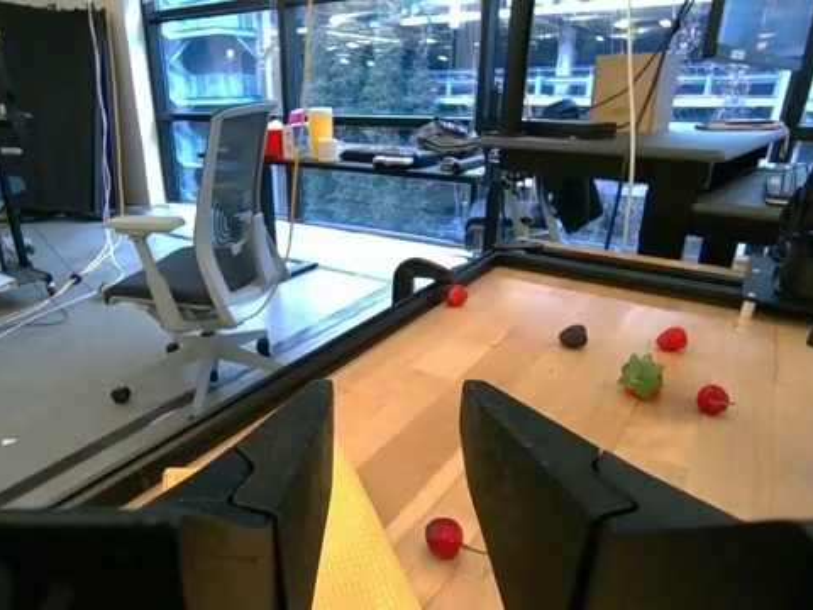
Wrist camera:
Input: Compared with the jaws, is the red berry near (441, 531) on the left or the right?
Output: right
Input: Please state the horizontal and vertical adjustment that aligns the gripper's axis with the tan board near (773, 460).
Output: right: 0.297 metres, down: 0.182 metres
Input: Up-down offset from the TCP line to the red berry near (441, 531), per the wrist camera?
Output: down: 0.172 metres
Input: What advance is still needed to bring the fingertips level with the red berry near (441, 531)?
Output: 0.156 metres
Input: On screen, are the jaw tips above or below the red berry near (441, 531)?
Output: above
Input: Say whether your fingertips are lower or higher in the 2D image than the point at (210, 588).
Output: higher
